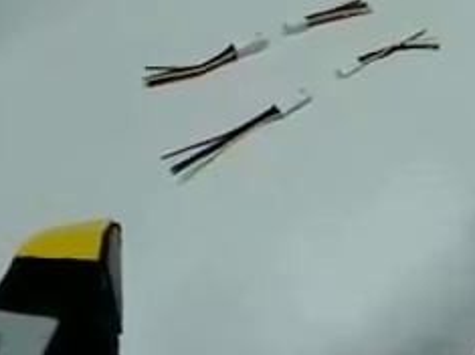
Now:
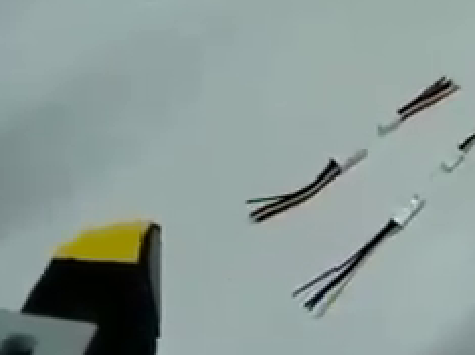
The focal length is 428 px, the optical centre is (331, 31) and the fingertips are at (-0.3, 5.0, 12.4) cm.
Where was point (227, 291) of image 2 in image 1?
[103, 144]
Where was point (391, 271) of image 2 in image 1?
[263, 152]
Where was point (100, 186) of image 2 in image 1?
[19, 45]
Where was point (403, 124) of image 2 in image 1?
[309, 29]
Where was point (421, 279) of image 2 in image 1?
[292, 166]
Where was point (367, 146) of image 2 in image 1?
[268, 39]
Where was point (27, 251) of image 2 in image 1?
out of view
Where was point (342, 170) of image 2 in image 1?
[239, 55]
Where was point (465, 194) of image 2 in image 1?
[354, 101]
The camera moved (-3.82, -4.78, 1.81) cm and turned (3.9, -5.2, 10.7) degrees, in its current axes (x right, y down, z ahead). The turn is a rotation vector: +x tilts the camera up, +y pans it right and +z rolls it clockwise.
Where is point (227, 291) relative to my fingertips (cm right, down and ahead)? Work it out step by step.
In image 1: (103, 144)
Lens distortion: too large to triangulate
Depth by eye ≈ 21.0 cm
Right of the camera ≈ -6.1 cm
Down from the camera ≈ 15.2 cm
Offset = (right, down, depth) - fingertips = (-6.1, 15.2, 21.0) - (-0.3, 5.0, 12.4) = (-5.8, 10.2, 8.6) cm
Is that point where the fingertips would close? no
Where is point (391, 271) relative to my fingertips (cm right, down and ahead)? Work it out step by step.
In image 1: (263, 152)
Lens distortion: too large to triangulate
Depth by eye ≈ 21.8 cm
Right of the camera ≈ 3.5 cm
Down from the camera ≈ 13.9 cm
Offset = (right, down, depth) - fingertips = (3.5, 13.9, 21.8) - (-0.3, 5.0, 12.4) = (3.8, 8.9, 9.4) cm
Is that point where the fingertips would close? no
